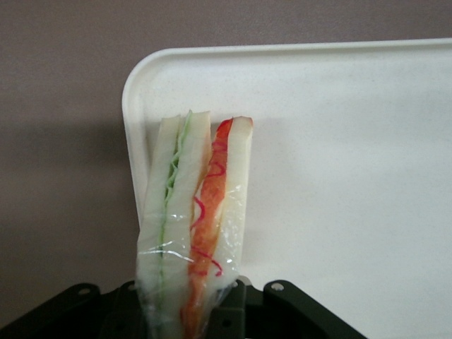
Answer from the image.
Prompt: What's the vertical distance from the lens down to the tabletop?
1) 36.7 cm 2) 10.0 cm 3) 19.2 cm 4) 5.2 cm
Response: 3)

